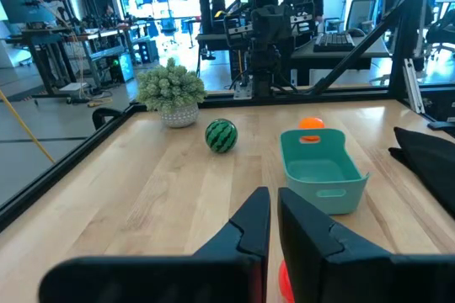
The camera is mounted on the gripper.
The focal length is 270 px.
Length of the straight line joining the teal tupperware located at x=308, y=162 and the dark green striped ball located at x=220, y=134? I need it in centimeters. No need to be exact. 16 cm
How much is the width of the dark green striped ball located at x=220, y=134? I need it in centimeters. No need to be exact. 6 cm
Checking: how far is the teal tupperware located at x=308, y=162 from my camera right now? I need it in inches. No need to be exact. 18 in
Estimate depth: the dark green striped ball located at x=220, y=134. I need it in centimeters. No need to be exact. 49 cm
